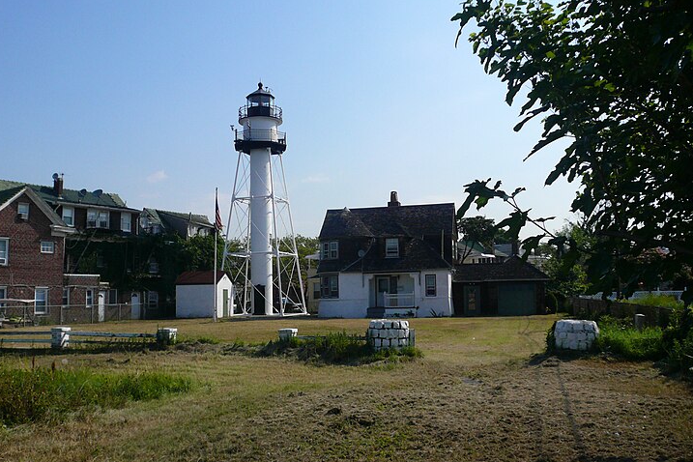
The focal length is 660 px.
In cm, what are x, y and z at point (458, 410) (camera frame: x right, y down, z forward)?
(168, 268, 977)

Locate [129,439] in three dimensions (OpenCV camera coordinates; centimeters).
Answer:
(-318, 307, 969)

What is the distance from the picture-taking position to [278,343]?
20.4m

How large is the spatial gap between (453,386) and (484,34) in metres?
7.30

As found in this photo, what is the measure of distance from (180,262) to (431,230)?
20.9 m

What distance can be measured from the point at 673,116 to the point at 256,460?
20.3 feet

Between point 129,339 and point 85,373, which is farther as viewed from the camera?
point 129,339

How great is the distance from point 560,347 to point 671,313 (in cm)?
277

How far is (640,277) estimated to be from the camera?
5.15m

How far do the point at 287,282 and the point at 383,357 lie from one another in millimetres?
38965

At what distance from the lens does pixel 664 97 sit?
20.4 ft

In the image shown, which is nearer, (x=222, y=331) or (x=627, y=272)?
(x=627, y=272)

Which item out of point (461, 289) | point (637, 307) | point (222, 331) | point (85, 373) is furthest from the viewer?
point (461, 289)

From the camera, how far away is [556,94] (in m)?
5.86

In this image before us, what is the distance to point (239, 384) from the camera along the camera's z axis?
14.3 m

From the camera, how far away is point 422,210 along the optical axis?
50.5 m

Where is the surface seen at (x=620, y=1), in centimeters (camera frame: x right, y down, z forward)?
(242, -202, 577)

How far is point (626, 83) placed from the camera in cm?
599

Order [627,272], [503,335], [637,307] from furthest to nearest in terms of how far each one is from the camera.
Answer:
[503,335], [637,307], [627,272]

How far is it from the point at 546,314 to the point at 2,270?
1367 inches

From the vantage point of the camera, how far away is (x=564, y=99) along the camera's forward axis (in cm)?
590

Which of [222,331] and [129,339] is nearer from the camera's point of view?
[129,339]

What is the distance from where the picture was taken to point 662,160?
625cm
